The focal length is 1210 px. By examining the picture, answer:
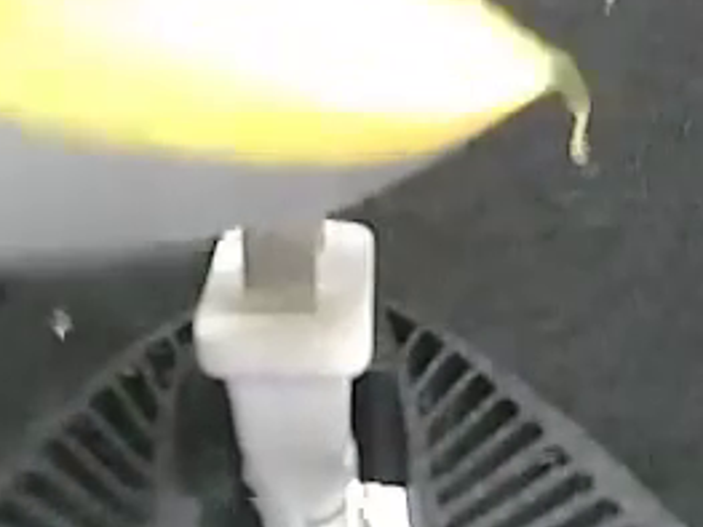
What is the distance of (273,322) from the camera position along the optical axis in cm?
10.9

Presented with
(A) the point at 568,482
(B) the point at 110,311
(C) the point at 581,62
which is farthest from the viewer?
(C) the point at 581,62

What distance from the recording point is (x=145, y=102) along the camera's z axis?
2.52 inches

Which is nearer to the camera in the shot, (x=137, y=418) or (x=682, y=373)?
(x=137, y=418)

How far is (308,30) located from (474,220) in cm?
11.9

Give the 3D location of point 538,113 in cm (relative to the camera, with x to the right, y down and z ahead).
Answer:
(3.0, -2.4, 19.5)

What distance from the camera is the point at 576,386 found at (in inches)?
7.20

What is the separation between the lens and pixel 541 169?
0.629 feet

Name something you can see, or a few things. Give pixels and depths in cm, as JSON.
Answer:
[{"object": "white two-prong plug", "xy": [287, 442], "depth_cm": 11.8}]

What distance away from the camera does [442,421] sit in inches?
4.38

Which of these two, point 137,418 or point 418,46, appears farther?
point 137,418

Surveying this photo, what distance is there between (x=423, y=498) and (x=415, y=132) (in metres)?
0.037

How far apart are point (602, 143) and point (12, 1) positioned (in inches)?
5.88

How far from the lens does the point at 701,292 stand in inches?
7.53

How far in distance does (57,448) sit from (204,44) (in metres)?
0.051

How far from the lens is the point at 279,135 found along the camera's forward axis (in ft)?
0.230

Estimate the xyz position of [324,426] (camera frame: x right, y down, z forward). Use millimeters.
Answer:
(-2, 15, 116)

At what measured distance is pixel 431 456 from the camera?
10.6cm
